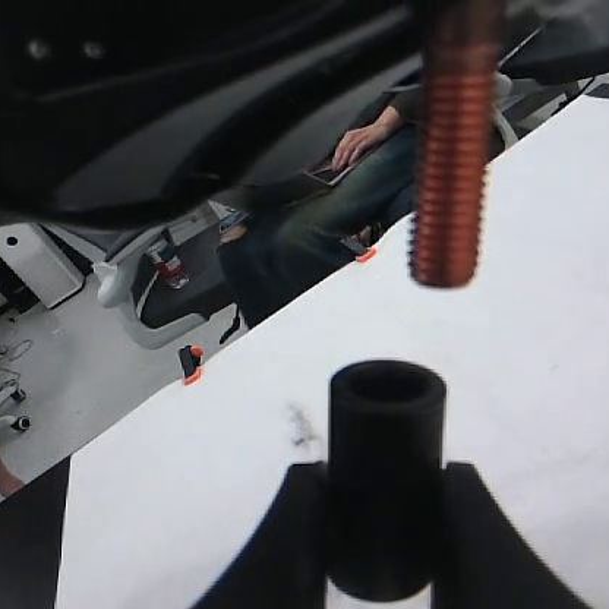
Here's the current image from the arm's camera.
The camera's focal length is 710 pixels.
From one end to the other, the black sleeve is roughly 3.6 centimeters.
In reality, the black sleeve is 1.7 centimeters wide.
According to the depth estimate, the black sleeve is 10.1 centimeters from the camera.
